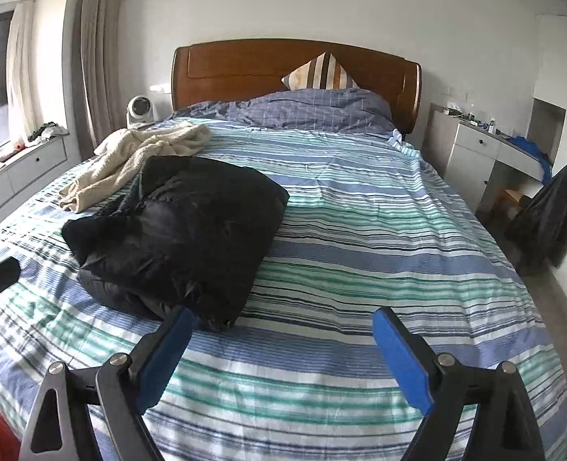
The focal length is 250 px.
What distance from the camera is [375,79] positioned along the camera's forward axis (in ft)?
4.455

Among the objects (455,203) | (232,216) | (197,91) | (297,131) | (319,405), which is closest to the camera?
(319,405)

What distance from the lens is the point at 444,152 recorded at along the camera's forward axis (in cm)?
134.0

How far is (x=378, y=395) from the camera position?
0.238 m

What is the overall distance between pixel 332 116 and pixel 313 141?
1.086 ft

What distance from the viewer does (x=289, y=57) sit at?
52.76 inches

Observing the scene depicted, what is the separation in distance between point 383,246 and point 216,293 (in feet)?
1.152

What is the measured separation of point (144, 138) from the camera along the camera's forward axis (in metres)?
0.795

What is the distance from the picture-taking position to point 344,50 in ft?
4.199

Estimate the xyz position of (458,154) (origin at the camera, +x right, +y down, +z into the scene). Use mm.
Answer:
(1115, -495, 1244)

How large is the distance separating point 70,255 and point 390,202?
78.6 centimetres

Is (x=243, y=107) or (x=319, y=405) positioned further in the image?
(x=243, y=107)

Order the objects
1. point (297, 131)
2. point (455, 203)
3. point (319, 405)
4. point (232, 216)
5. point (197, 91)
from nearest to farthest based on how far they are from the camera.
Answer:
1. point (319, 405)
2. point (232, 216)
3. point (455, 203)
4. point (297, 131)
5. point (197, 91)

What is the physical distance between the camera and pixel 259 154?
87.7 centimetres

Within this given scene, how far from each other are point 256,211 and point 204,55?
1.592 metres

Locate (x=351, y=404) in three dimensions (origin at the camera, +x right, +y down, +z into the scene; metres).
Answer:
(0.081, 0.202, 0.229)

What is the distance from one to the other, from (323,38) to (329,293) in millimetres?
1690

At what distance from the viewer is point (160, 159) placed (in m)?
0.394

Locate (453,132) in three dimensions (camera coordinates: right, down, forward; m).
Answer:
(1.086, -0.633, 1.219)

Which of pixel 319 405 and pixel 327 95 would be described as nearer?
pixel 319 405

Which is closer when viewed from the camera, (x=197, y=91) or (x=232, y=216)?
(x=232, y=216)

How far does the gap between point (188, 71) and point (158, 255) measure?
5.567 ft

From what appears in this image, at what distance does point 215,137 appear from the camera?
1.034 m
